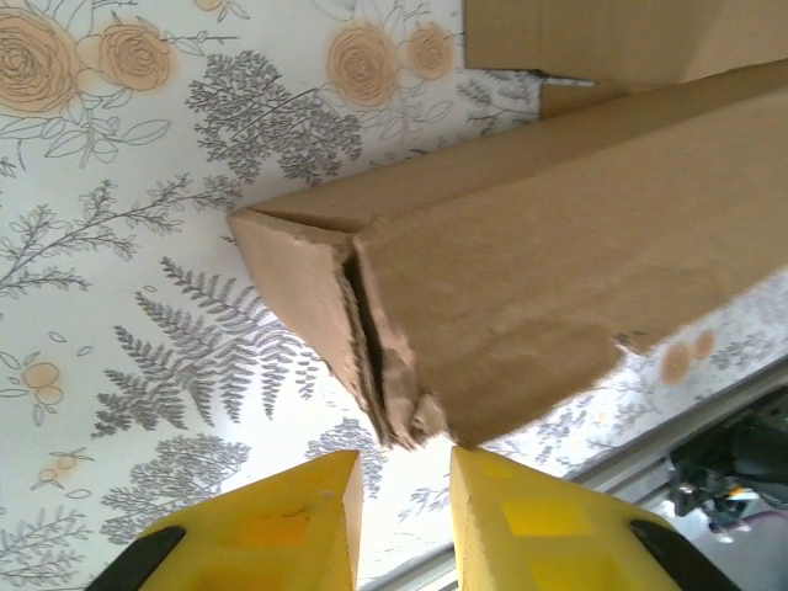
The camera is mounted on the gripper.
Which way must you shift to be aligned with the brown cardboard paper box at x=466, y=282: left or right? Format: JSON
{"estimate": "right"}

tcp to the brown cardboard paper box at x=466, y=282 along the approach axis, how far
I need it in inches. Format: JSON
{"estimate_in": 1}

